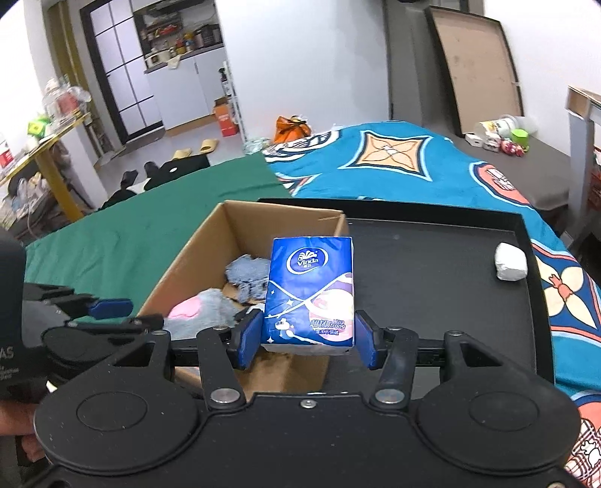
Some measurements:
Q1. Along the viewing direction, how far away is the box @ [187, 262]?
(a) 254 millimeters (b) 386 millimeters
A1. a

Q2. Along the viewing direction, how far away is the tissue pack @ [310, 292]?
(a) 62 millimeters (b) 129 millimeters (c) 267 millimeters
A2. b

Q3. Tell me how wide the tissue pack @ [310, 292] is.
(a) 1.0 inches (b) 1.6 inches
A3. b

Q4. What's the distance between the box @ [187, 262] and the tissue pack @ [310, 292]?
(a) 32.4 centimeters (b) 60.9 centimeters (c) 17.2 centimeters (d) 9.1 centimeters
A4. c

